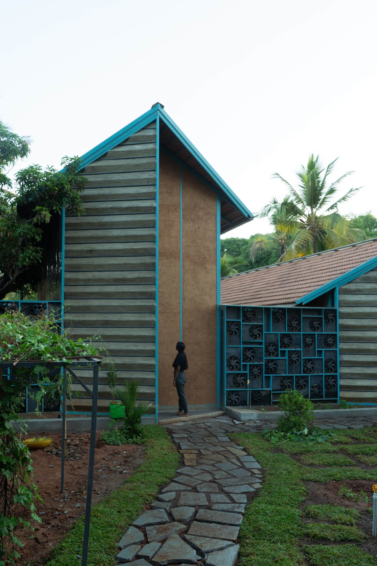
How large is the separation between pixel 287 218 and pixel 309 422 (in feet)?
55.5

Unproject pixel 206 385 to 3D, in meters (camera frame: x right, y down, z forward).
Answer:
(0.42, 2.43, 10.20)

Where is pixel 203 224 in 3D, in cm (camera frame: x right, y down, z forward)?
(38, -143, 1065)

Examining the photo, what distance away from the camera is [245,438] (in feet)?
25.3

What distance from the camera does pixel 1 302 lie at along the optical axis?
26.5 ft

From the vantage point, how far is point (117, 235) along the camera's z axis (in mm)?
8969

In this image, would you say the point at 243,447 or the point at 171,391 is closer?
the point at 243,447

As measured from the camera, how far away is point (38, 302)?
838cm

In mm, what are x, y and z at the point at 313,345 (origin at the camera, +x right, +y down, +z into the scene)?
(3021, 1501, 10414)

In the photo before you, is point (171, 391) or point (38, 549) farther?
point (171, 391)

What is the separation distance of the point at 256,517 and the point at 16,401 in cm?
275

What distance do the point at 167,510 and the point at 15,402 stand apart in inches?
88.3

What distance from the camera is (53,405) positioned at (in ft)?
27.4

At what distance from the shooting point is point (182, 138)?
959cm

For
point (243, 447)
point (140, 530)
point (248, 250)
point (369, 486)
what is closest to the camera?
point (140, 530)

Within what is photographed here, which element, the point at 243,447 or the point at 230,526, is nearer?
the point at 230,526

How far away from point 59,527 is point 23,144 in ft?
45.7

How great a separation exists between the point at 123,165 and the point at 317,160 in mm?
15452

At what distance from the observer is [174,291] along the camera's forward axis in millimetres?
10125

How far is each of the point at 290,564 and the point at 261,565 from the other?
0.79ft

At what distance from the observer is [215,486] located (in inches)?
216

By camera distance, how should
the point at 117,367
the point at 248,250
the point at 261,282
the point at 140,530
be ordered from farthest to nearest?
the point at 248,250, the point at 261,282, the point at 117,367, the point at 140,530

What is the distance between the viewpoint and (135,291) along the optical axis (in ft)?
28.9
